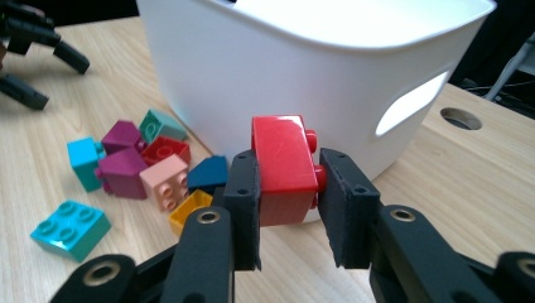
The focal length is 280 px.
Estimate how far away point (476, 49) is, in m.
1.752
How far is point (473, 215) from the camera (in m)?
0.239
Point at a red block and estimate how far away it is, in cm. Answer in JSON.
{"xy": [165, 147], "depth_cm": 24.3}
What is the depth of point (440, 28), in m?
0.223
